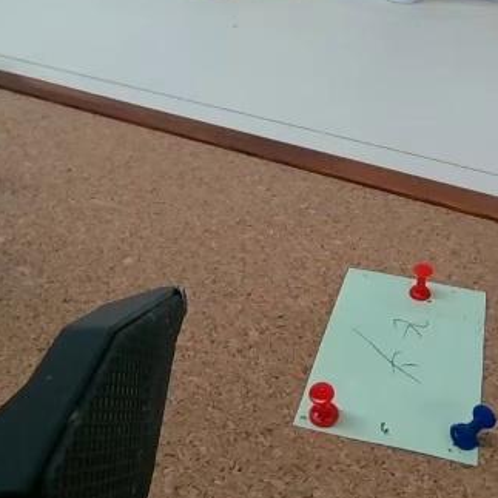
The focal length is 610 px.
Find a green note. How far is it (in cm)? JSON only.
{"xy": [395, 363], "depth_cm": 18.7}
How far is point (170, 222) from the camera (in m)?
0.244
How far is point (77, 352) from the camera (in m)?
0.071
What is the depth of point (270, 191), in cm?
27.0
